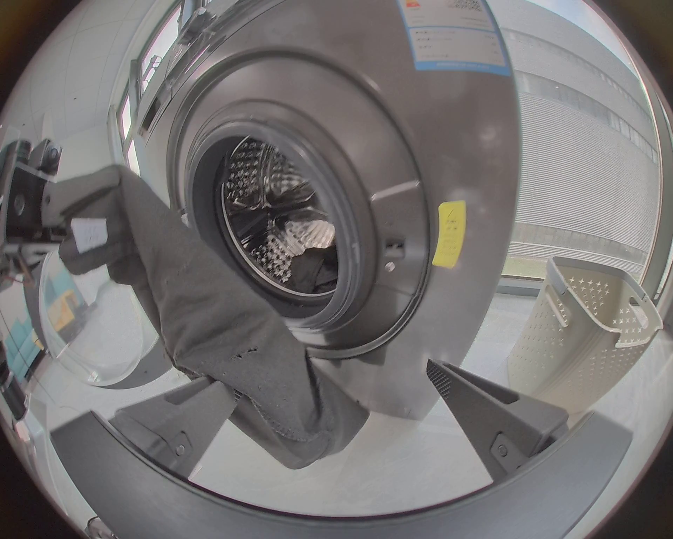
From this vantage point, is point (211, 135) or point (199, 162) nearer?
point (211, 135)

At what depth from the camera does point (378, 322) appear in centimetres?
21.5

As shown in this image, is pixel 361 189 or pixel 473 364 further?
pixel 473 364

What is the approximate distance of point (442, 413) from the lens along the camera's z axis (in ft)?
1.159

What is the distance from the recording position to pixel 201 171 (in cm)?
21.6

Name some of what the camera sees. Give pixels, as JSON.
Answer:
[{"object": "garment", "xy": [209, 315]}]

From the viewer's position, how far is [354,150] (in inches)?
5.11

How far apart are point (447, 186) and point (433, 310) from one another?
11.8 cm

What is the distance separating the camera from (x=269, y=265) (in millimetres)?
423

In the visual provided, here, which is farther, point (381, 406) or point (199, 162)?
point (381, 406)

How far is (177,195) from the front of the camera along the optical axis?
264mm

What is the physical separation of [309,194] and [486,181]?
1.438 feet

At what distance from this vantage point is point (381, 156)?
123 mm

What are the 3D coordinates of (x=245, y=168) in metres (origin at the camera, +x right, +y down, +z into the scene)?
(-0.263, -0.290, 0.450)

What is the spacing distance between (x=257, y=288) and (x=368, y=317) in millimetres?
262

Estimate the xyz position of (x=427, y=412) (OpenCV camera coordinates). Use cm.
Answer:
(19.7, 31.2, 30.8)

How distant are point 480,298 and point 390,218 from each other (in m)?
0.112

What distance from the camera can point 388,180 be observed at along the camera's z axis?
0.431 ft
